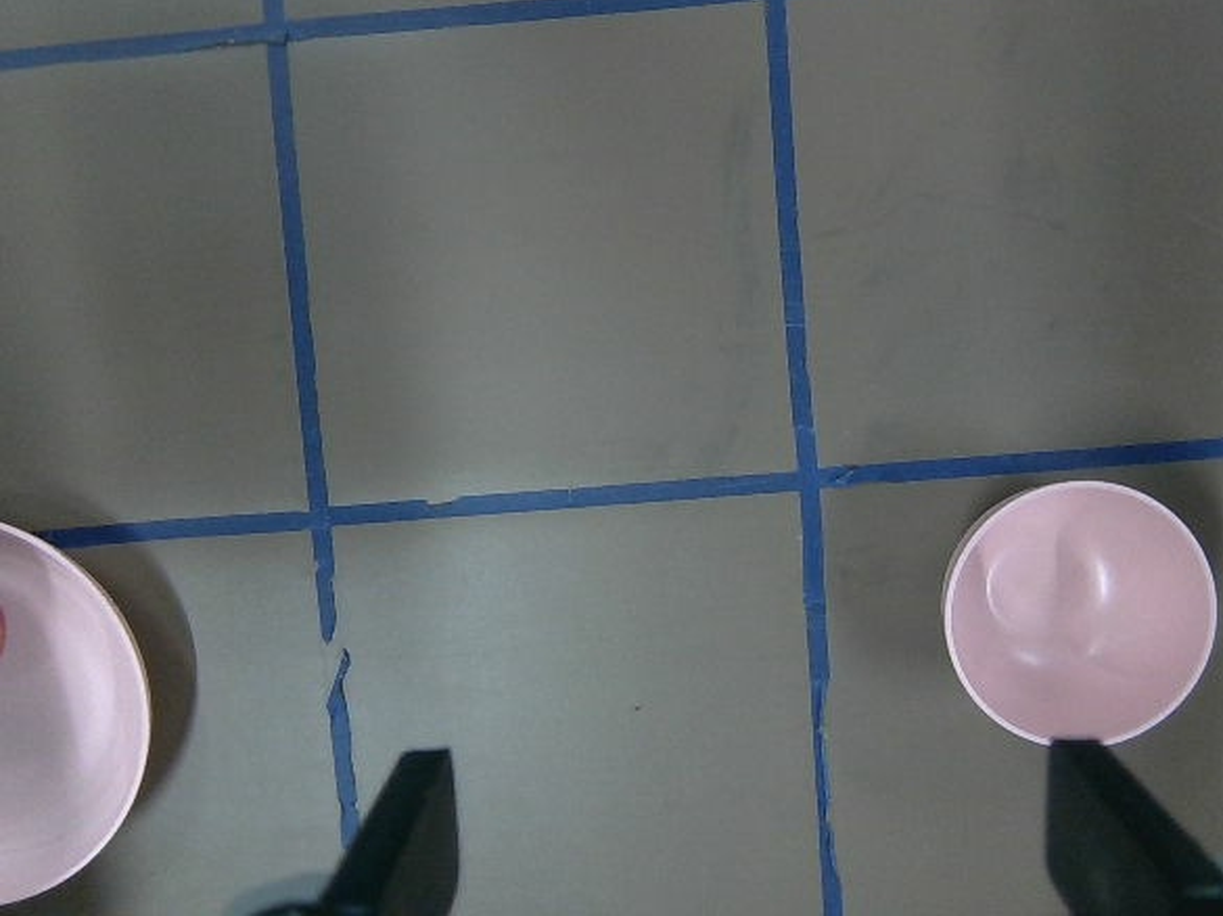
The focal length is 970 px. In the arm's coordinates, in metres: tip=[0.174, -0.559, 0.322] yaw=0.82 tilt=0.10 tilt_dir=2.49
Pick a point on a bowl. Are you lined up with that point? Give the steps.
Bowl: at (1079, 597)
Spot straight below the gripper: (711, 532)
Gap right in the picture: about 0.181 m
Gap up in the picture: about -0.037 m
Picture right, in the arm's axes = (cos(yaw), sin(yaw)) = (cos(0.82), sin(0.82)) = (0.682, 0.731)
Picture up, in the arm's axes = (-sin(yaw), cos(yaw)) = (-0.731, 0.682)
Move = gap right * picture right + gap up * picture up = 0.181 * (0.682, 0.731) + (-0.037) * (-0.731, 0.682) = (0.150, 0.107) m
New position = tip + move = (0.174, -0.559) + (0.150, 0.107) = (0.324, -0.452) m
Distance to move = sqrt(0.150^2 + 0.107^2) = 0.184 m
Lined up (within 0.02 m)? 0.184 >= 0.02, so no
